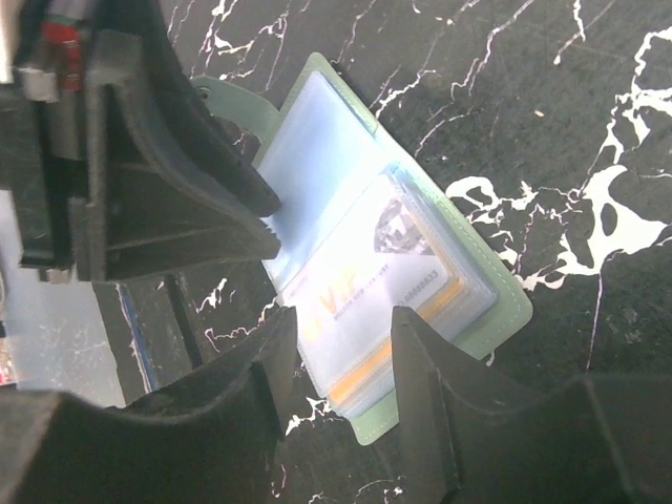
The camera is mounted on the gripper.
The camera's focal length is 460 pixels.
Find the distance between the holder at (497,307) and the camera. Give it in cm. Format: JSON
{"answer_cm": 16.0}
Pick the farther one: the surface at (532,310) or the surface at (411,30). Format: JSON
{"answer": "surface at (411,30)"}
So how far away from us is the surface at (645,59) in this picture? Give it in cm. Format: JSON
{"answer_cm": 13.3}
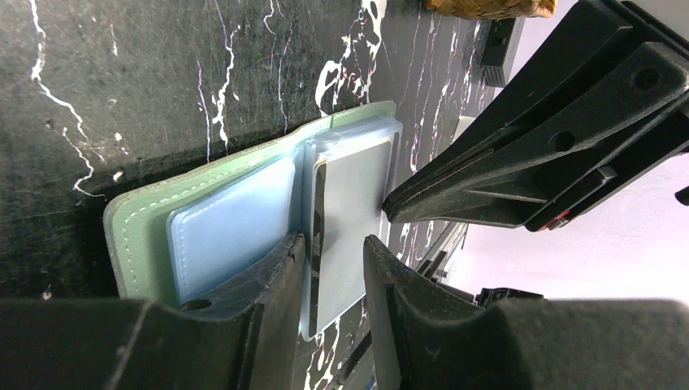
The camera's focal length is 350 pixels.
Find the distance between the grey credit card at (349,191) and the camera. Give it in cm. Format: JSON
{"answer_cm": 15.2}
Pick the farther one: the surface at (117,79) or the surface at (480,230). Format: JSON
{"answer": "surface at (480,230)"}
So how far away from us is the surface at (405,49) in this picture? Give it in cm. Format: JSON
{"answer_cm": 20.9}
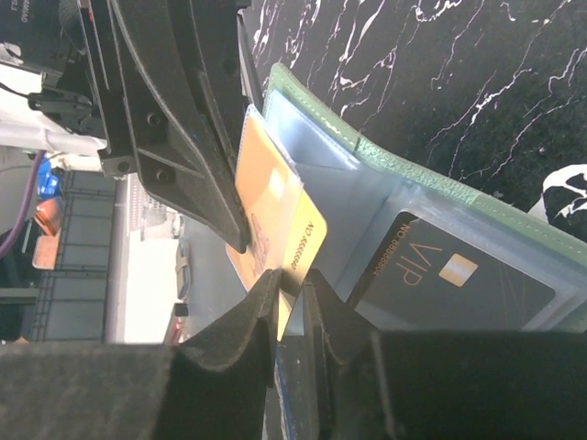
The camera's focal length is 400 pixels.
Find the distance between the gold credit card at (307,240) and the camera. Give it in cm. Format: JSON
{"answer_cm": 12.2}
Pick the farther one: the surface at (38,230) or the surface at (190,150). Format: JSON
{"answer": "surface at (38,230)"}
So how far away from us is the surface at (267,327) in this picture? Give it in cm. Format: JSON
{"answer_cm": 9.3}
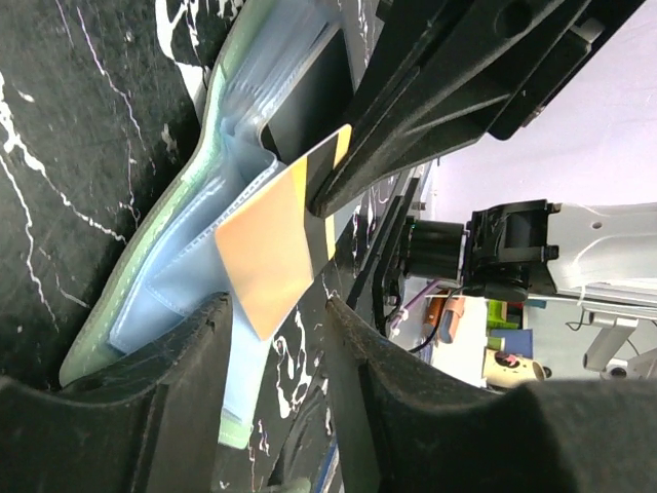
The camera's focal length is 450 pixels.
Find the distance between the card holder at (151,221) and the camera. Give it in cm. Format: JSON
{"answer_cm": 11.2}
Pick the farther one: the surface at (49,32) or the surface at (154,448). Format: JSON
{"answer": "surface at (49,32)"}
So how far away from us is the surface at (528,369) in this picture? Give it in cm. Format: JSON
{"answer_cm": 299.5}
